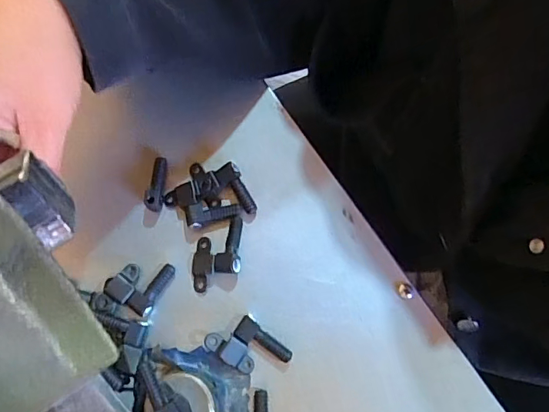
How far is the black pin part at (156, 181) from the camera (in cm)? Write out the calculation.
Edges: (160, 156), (152, 211)
True size ≈ 3.7 cm
Size in pixels = √((160 − 152)² + (211 − 156)²) = 56 px
Focal length ≈ 460 px
Distance = focal length × true size / size in pixels = 460 × 3.7 / 56 = 30.4 cm
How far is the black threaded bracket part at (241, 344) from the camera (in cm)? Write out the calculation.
Edges: (202, 345), (292, 357)
True size ≈ 5.4 cm
Size in pixels = √((292 − 202)² + (357 − 345)²) = 91 px
Distance = focal length × true size / size in pixels = 460 × 5.4 / 91 = 27.3 cm
